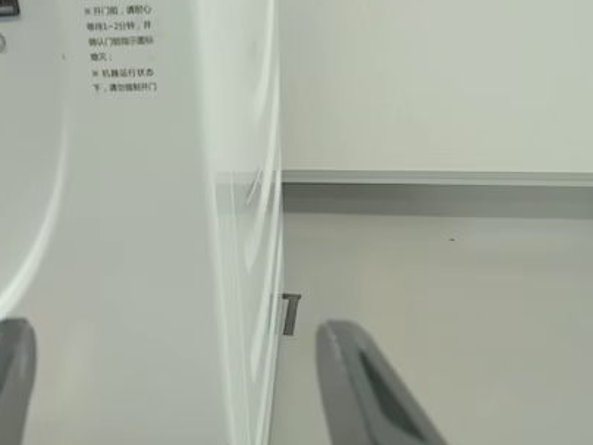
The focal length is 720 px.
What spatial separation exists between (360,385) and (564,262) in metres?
0.948

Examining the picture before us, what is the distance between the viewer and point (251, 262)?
512 mm

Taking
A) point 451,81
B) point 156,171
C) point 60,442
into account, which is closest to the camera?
point 156,171

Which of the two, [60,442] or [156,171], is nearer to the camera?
[156,171]

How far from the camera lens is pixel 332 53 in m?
0.952

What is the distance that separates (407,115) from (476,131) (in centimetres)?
8.8

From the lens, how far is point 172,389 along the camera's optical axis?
0.411 m

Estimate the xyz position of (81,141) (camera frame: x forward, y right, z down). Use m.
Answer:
(0.330, -0.099, -0.038)

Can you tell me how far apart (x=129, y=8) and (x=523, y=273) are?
0.771 meters

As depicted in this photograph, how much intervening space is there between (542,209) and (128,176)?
34.67 inches

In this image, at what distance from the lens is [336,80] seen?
3.178 ft

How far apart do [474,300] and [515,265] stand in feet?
0.333

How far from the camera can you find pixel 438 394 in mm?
776

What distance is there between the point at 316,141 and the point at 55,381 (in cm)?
65.8

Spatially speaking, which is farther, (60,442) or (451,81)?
(451,81)

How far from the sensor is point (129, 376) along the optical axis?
1.328ft

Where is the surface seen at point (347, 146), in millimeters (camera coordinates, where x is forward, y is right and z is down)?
(1017, 60, -99)

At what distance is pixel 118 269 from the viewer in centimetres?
36.7

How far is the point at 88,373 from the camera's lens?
40.4 cm

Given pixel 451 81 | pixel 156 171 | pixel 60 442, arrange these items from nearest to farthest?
pixel 156 171
pixel 60 442
pixel 451 81

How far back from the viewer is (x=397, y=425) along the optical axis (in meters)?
0.101

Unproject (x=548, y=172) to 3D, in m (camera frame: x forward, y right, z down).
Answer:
(1.025, 0.311, -0.059)
